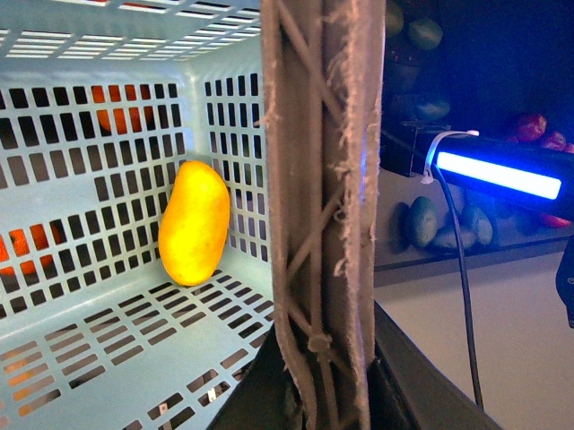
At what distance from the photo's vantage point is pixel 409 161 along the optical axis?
38.1 cm

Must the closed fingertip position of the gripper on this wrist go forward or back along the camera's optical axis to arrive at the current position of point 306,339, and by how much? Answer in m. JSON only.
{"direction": "back", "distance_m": 0.031}

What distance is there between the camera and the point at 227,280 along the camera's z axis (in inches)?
13.03

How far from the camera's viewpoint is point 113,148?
0.298 metres

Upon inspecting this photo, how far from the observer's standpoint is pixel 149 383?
0.811ft

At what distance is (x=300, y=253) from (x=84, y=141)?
0.276 meters

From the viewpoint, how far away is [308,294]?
69mm

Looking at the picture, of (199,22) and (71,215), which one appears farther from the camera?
(71,215)

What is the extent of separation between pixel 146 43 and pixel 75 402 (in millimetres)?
238

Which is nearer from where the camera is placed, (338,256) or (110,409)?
(338,256)

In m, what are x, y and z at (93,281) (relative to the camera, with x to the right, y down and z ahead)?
(-0.167, 0.053, 0.306)

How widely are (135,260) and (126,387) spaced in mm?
114

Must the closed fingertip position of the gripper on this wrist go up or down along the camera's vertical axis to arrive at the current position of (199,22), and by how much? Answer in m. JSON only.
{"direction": "up", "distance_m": 0.126}

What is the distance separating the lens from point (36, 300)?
280 mm

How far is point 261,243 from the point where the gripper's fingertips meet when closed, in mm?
218

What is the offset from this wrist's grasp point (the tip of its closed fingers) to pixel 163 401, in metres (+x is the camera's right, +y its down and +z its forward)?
(-0.091, 0.100, 0.130)

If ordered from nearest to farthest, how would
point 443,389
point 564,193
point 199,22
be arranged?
point 443,389 → point 199,22 → point 564,193

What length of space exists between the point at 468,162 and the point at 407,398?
316 mm

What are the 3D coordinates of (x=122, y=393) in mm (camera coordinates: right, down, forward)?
(-111, 118, 240)

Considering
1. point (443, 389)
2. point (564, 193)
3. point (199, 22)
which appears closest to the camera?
point (443, 389)

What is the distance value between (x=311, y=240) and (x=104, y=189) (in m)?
0.282

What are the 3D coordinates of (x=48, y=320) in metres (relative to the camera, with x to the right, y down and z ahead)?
(-0.201, 0.085, 0.299)

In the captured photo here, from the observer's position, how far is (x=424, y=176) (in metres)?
0.377

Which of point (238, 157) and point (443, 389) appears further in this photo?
point (238, 157)

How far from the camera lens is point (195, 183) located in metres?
0.300

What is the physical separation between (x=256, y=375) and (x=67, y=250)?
29.9 cm

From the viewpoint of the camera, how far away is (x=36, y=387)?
248mm
